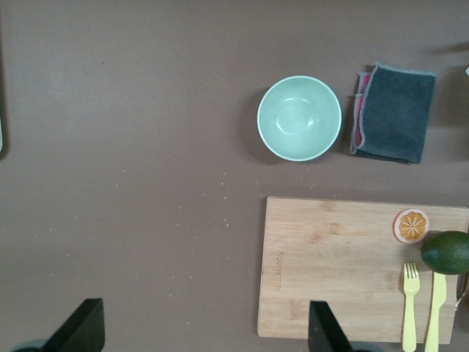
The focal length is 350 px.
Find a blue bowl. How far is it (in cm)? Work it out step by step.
Pixel: (299, 120)
Edges: (257, 118), (341, 118)
Span in the image = 341 - 257 = 84 px
Actual span ≈ 11.9 cm
Depth = focal length × actual span / span in the image = 350 × 11.9 / 84 = 49.6 cm
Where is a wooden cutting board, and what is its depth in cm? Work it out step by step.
Pixel: (333, 252)
Edges: (360, 340), (367, 202)
Span in the image = √((367 - 360)² + (340 - 202)²) = 138 px
Actual span ≈ 23.6 cm
Depth = focal length × actual span / span in the image = 350 × 23.6 / 138 = 59.9 cm
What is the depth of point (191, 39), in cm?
52.7
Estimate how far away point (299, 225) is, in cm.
55.4
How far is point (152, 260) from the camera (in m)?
0.58
